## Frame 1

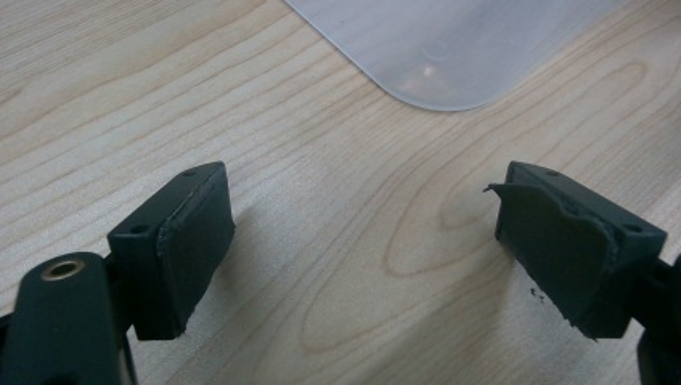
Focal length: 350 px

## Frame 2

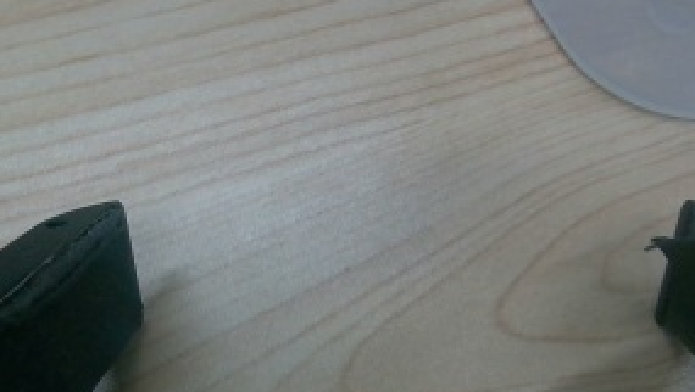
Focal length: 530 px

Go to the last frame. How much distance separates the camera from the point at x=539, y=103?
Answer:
11.8 centimeters.
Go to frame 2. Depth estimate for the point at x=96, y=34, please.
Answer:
12.8 centimeters.
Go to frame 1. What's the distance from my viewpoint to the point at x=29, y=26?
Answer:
13.8 centimeters.
